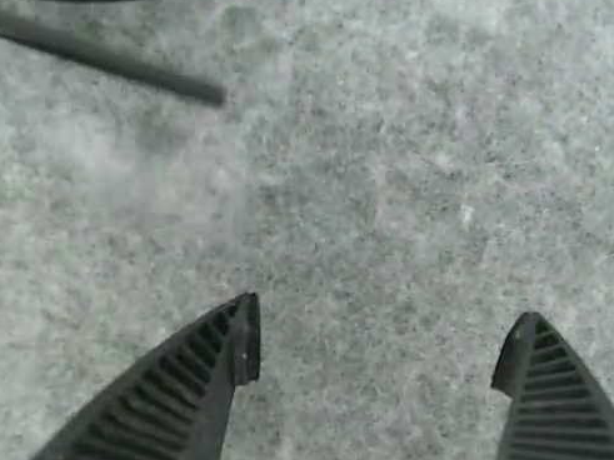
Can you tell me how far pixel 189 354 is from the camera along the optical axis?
107mm

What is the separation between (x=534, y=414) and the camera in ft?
0.309

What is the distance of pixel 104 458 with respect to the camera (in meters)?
0.085

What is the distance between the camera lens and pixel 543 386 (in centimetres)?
10.1

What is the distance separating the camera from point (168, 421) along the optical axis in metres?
0.092

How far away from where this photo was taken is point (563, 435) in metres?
0.089

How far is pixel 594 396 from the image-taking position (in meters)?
0.095
